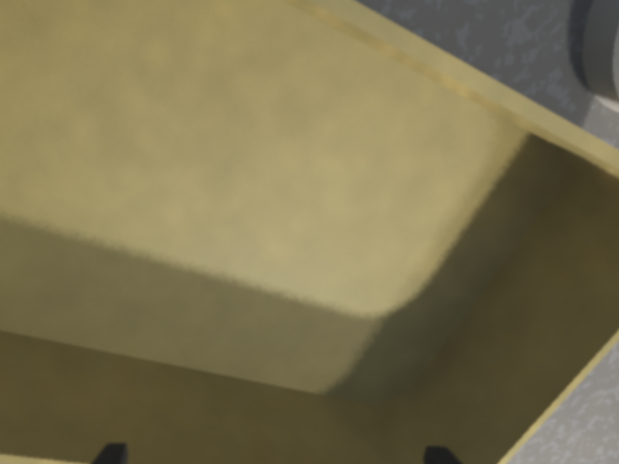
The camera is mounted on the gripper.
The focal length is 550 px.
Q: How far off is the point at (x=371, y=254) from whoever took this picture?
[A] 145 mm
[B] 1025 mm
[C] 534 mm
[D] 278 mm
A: D
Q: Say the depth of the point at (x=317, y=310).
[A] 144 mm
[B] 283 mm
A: B
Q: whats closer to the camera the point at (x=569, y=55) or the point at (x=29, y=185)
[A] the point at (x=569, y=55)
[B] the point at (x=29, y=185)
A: B
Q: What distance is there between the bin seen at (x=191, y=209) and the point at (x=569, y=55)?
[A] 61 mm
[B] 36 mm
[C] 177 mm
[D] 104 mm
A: C
